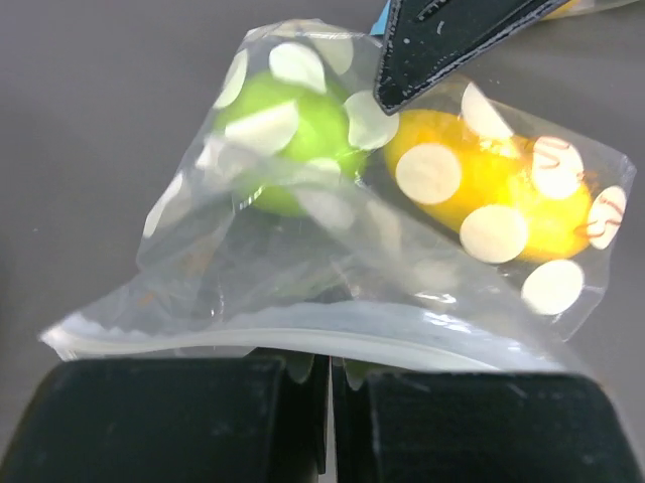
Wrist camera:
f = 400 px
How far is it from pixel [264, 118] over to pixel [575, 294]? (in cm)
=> Just about 17.2 cm.
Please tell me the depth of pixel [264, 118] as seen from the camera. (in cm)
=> Depth: 18.8 cm.
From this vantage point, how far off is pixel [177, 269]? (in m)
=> 0.233 m.
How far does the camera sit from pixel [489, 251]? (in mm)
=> I'd say 184 mm.
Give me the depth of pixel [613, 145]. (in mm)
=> I'd say 256 mm.
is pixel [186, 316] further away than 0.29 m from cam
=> Nope
